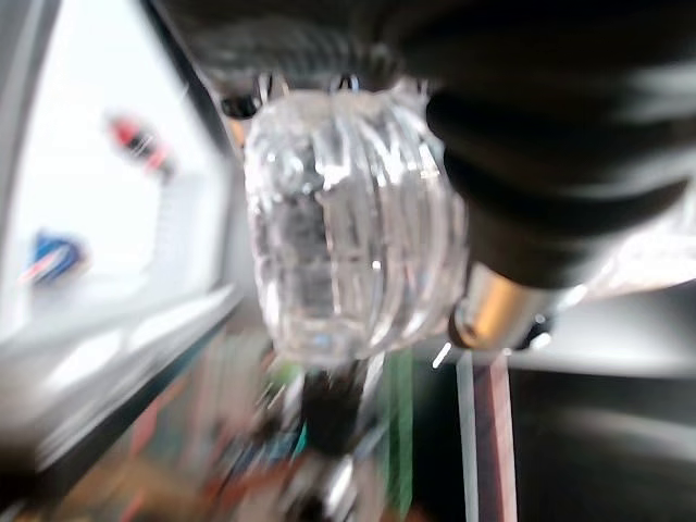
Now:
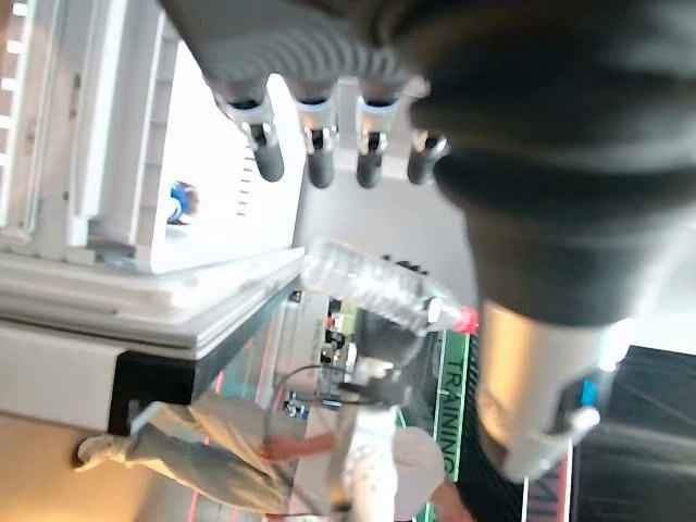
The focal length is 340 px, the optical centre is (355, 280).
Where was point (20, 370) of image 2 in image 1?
out of view
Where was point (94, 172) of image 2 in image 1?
out of view
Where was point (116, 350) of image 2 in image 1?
out of view
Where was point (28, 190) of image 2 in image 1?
out of view
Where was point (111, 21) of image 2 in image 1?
out of view
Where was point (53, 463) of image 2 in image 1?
out of view
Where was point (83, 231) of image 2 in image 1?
out of view
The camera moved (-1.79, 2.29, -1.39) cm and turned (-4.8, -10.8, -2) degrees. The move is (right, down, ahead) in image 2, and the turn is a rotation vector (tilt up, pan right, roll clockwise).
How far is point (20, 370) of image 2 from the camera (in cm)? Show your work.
Same point in image 1: out of view, so can't triangulate
Depth: about 17.4 cm
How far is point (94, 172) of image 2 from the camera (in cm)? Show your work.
Same point in image 1: out of view, so can't triangulate
Depth: about 24.2 cm
